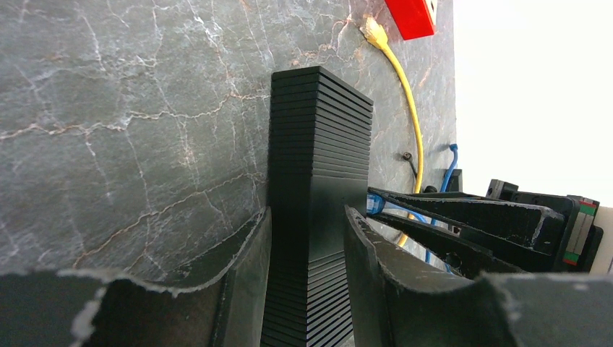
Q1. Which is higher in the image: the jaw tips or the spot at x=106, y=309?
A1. the jaw tips

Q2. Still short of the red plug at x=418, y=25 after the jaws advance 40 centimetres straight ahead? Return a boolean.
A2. false

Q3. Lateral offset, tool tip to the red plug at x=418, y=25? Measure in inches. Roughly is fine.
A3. 4 to the right

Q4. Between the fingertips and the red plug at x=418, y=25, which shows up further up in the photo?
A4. the red plug at x=418, y=25

